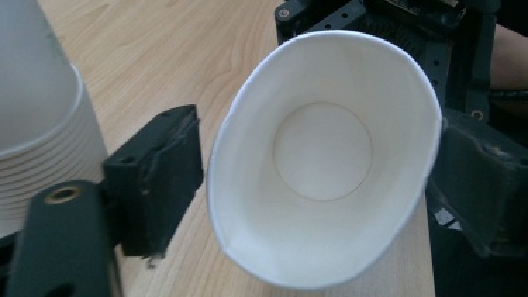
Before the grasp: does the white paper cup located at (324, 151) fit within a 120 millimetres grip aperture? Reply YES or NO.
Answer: YES
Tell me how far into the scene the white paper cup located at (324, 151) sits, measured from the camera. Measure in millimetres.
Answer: Estimated at 123 millimetres.
